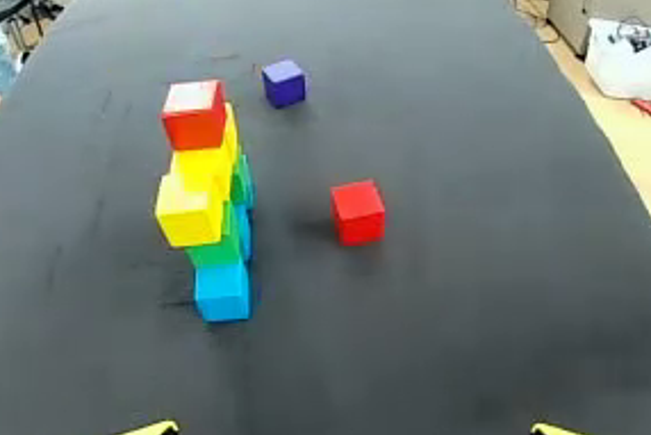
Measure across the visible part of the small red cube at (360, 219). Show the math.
Actual size ≈ 4.3 cm
Edges: (354, 182), (364, 243)
Size in pixels = √((364 - 354)² + (243 - 182)²) = 62 px
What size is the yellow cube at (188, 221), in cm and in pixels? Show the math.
Actual size ≈ 3.5 cm
Edges: (186, 248), (191, 186)
Size in pixels = √((191 - 186)² + (248 - 186)²) = 62 px
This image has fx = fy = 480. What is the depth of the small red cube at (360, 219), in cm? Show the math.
Distance from the camera = focal length · actual size / size in pixels = 480 · 4.3 / 62 = 33.3 cm
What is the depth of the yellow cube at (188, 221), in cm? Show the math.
Distance from the camera = focal length · actual size / size in pixels = 480 · 3.5 / 62 = 27.1 cm
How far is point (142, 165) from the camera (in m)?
0.395
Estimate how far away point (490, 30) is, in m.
0.526
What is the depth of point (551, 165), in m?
0.392
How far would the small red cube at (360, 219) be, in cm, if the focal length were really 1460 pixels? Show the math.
Distance from the camera = focal length · actual size / size in pixels = 1460 · 4.3 / 62 = 101.3 cm
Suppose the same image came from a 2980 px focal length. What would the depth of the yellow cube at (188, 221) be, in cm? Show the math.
Distance from the camera = focal length · actual size / size in pixels = 2980 · 3.5 / 62 = 168.2 cm
